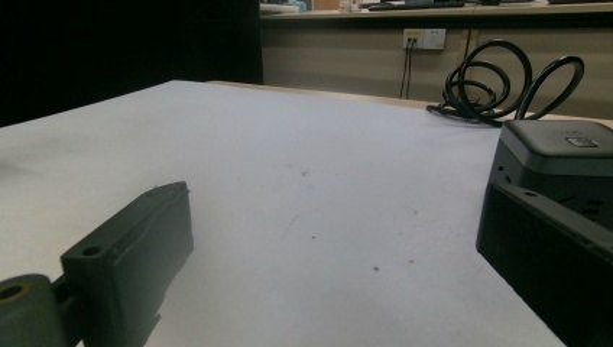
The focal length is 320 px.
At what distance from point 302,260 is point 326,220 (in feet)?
0.134

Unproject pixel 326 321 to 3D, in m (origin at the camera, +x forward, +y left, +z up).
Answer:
(0.153, -0.010, -0.072)

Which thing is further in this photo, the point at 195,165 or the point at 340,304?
the point at 195,165

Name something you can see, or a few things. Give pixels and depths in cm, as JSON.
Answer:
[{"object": "box", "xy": [557, 164], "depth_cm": 17.1}]

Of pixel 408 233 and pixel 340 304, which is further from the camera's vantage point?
pixel 408 233

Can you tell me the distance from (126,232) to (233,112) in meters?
0.413

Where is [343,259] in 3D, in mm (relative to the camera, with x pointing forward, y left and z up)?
(188, -22, -52)

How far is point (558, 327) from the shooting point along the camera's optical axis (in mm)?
67

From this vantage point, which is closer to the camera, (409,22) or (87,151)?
(87,151)

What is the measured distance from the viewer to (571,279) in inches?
2.52

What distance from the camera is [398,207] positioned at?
0.230 m

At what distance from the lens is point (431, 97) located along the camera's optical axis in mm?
1413

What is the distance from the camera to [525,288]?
75mm

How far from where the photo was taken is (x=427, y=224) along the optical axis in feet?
0.691

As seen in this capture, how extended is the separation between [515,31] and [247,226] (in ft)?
4.504

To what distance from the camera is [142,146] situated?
0.363 metres

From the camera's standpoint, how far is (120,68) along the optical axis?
0.941 meters

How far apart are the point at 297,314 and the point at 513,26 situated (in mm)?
1409
